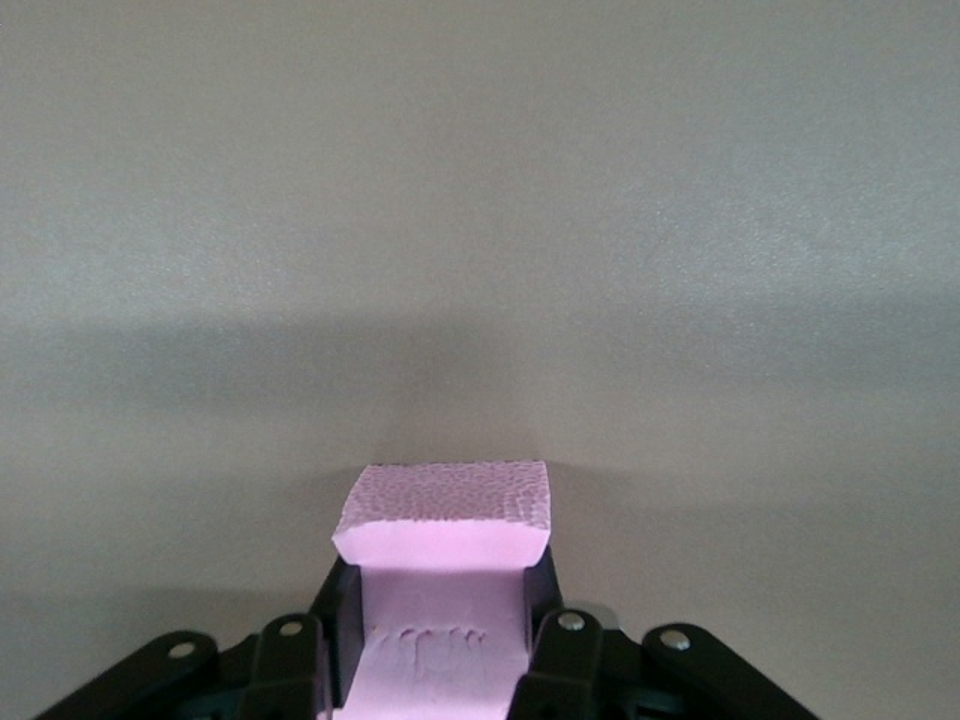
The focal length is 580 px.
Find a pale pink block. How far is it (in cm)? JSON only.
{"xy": [441, 516], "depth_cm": 13.7}
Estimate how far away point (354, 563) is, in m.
0.143
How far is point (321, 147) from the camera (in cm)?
19.0
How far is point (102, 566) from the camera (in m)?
0.208
